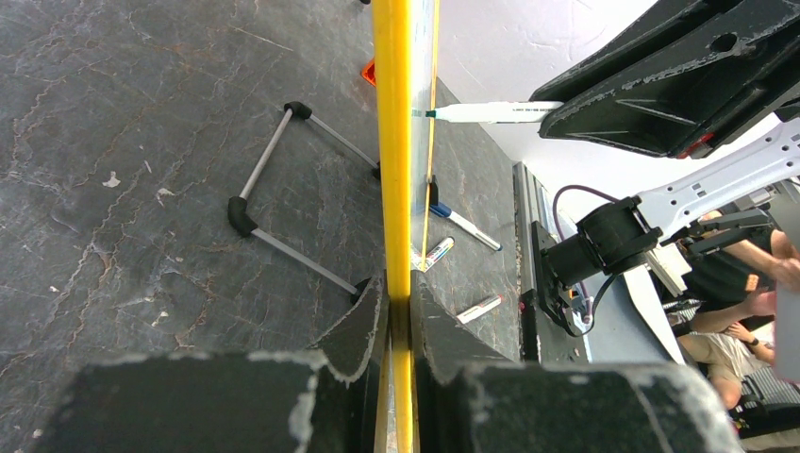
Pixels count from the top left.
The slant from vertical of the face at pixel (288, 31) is 90 degrees.
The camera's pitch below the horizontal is 32 degrees.
